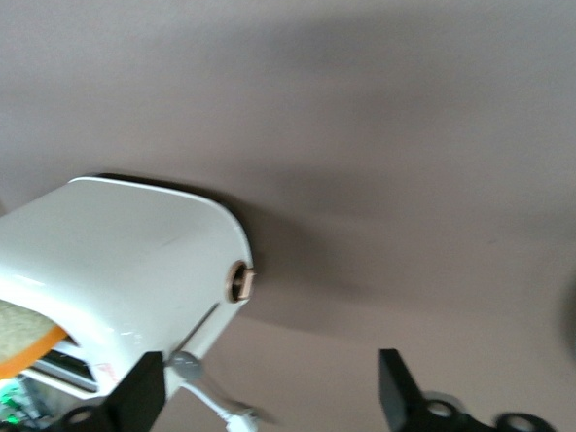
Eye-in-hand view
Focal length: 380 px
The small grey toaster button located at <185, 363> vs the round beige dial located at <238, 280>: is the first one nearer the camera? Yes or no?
yes

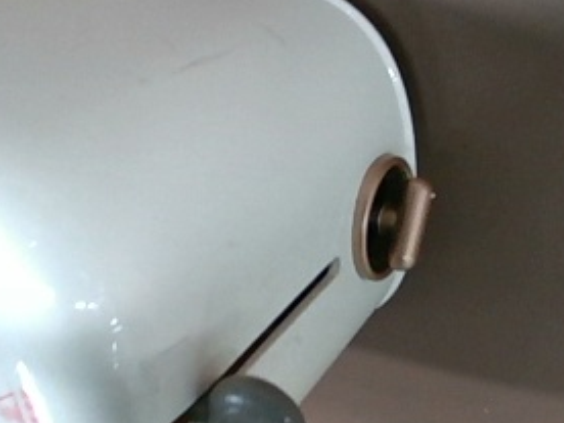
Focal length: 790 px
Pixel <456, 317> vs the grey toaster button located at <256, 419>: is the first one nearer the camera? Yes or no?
no

